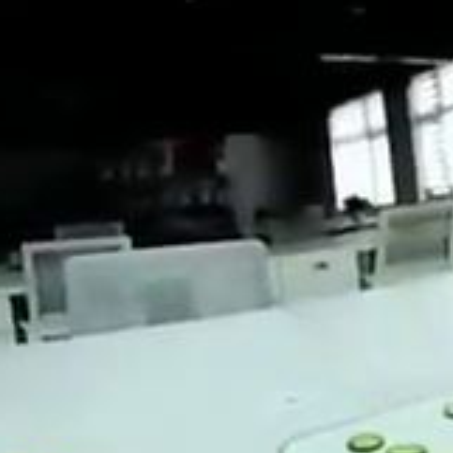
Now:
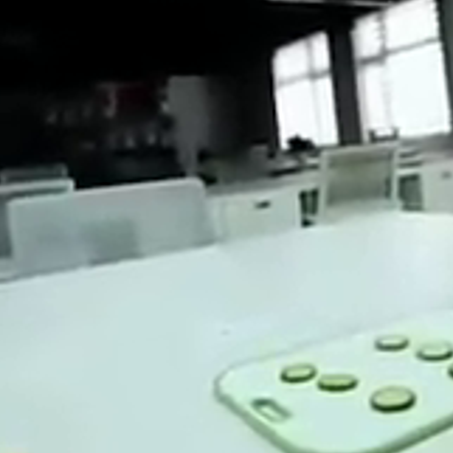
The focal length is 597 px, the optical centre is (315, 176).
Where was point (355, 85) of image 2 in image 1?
[412, 144]
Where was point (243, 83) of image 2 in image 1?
[299, 142]
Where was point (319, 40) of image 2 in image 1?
[375, 99]
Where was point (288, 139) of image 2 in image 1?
[344, 199]
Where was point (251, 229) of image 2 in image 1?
[309, 290]
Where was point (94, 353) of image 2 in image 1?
[152, 417]
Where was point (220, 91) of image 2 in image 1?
[277, 151]
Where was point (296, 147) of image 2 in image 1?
[353, 207]
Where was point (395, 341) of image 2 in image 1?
out of view
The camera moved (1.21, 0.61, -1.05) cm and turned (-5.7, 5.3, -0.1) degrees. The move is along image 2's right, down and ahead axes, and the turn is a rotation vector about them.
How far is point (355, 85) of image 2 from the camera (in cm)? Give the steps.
Same point in image 1: (412, 144)
Lens distortion: small
With the camera's turn undone = (412, 144) rotated by (5.7, -5.3, 0.1) degrees = (357, 85)
Parallax in x = 357 - 355 = 2 px, too small to triangulate
Estimated depth ~ 549.0 cm
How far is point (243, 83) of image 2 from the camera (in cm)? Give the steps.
Same point in image 1: (299, 142)
Lens distortion: small
With the camera's turn undone = (299, 142) rotated by (5.7, -5.3, 0.1) degrees = (243, 81)
Parallax in y = 81 - 83 = -2 px, too small to triangulate
Estimated depth ~ 471.7 cm
